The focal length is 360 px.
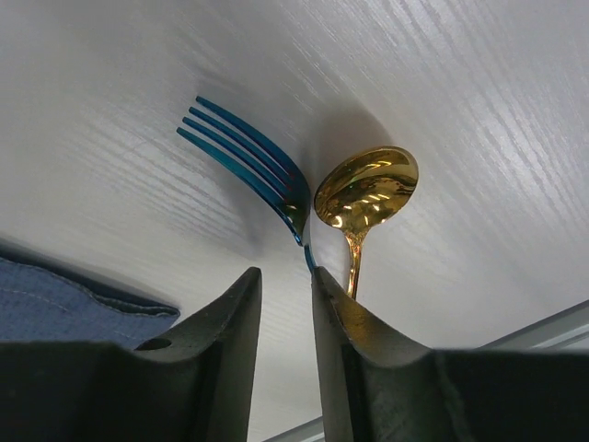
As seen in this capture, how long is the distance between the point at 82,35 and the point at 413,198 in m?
0.117

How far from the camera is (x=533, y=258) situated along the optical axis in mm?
174

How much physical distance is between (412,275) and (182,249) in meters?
0.107

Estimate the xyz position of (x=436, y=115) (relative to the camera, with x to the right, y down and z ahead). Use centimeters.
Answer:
(4.6, -3.5, 11.5)

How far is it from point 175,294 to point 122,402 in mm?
138

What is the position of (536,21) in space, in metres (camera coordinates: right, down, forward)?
(0.067, -0.056, 0.098)

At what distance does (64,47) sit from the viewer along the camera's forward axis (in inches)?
3.60

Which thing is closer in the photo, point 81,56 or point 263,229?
point 81,56

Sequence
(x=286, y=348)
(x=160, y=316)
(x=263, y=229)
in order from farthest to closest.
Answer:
(x=286, y=348), (x=160, y=316), (x=263, y=229)

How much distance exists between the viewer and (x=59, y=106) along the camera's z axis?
10.2 centimetres

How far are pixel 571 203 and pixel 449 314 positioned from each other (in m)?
0.086

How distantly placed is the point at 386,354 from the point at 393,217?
8.7 centimetres

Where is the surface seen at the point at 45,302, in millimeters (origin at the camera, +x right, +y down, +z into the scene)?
(-109, 34, 156)

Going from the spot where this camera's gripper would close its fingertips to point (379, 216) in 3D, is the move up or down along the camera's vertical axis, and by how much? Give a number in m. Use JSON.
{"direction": "up", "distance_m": 0.023}

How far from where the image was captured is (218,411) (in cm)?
6.2

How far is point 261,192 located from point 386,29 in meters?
0.061

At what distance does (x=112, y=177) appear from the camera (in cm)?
12.0

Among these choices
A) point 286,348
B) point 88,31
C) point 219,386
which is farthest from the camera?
point 286,348

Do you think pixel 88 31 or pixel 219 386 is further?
pixel 88 31

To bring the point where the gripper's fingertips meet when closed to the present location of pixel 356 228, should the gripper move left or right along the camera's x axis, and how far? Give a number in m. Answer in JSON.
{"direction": "right", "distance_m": 0.027}

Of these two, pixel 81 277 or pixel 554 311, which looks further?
pixel 554 311

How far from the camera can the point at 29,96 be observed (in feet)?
0.325

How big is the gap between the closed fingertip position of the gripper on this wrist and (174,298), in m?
0.058

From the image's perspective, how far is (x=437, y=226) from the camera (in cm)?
15.2

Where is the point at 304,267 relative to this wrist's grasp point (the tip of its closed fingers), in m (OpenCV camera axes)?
(0.008, -0.001, 0.013)

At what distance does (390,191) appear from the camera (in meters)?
0.125

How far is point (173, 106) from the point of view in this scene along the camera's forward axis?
4.14 inches
